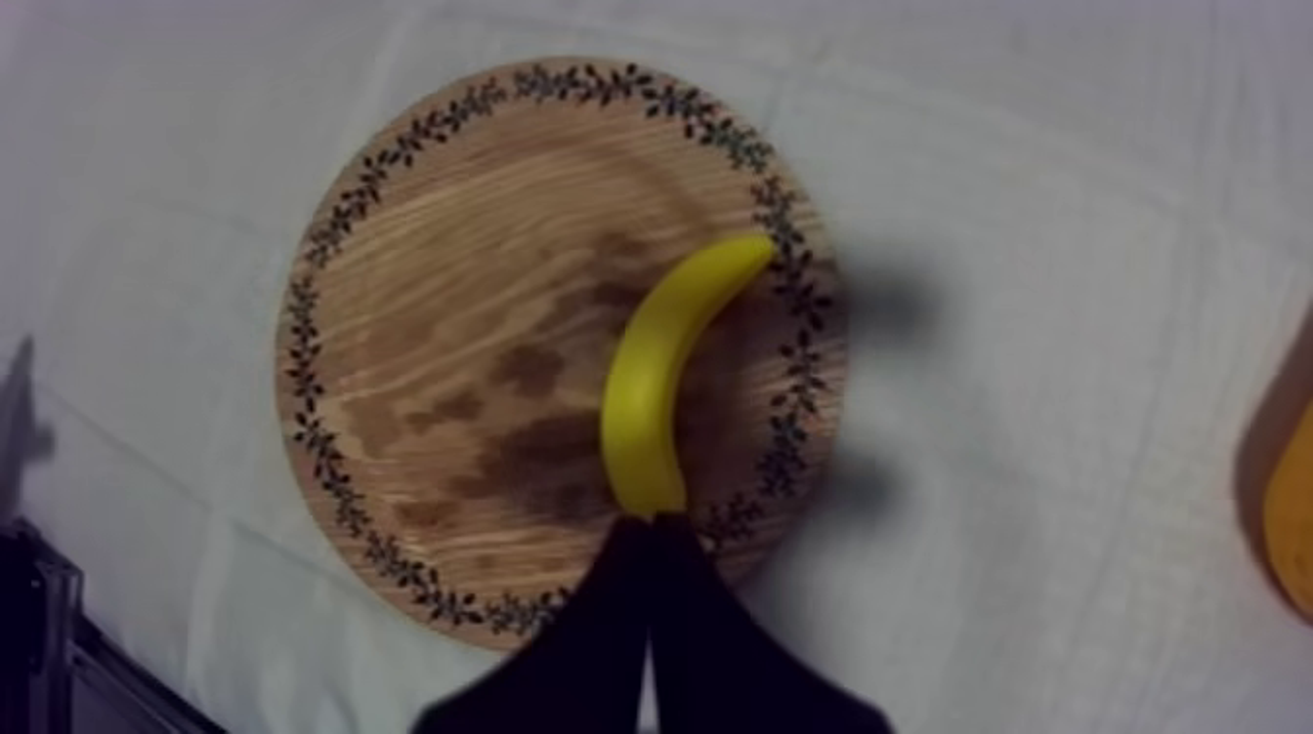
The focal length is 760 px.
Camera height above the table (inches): 14
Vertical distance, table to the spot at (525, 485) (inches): 0
